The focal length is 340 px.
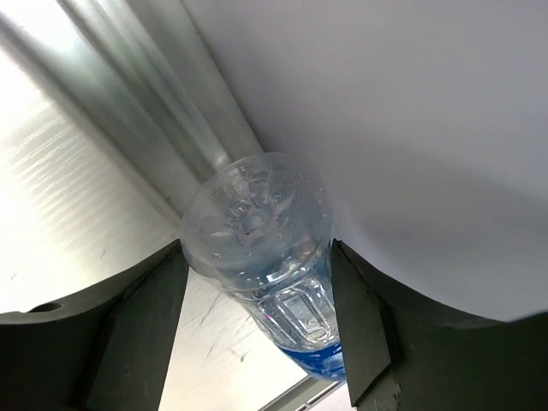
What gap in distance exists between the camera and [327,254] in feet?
0.49

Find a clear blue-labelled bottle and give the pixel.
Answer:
(265, 240)

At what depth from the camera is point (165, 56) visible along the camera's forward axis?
0.388 ft

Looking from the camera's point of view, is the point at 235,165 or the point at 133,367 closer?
the point at 133,367

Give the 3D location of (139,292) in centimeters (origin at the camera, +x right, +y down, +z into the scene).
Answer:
(-3.8, 2.3, 9.3)

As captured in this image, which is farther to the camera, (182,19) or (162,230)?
(162,230)

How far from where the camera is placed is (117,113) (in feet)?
0.39

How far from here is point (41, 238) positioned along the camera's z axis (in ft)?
0.41

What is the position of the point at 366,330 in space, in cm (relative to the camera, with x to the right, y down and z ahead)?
(2.5, 3.2, 9.0)

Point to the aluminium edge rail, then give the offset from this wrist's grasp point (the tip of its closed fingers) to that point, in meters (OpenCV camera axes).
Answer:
[128,103], offset (-0.046, -0.055, -0.030)

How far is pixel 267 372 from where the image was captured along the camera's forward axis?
0.25 metres

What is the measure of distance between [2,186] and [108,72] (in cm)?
5.1

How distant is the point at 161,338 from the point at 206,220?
52 millimetres

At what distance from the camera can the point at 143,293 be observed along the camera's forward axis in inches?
3.79

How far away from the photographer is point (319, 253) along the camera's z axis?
0.472 feet

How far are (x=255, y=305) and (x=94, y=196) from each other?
8.2 centimetres

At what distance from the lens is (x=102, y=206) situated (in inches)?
5.06

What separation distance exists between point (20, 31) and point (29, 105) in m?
0.02

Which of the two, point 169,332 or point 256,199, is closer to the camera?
point 169,332
